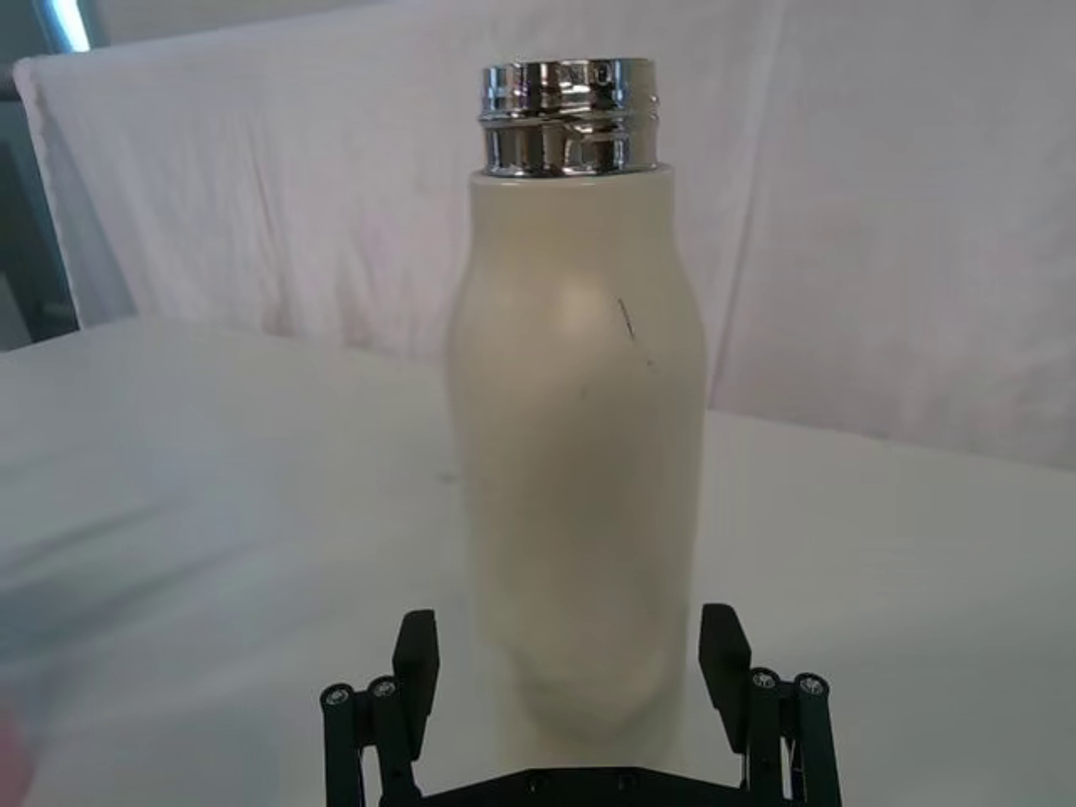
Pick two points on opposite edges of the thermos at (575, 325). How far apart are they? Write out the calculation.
Physical size: about 17.4 cm
Endpoints: (575, 61), (575, 735)
Size in pixels = 735 - 61 = 674 px
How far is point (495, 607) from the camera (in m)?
0.184
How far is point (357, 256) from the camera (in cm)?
66.2
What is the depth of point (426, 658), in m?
0.153
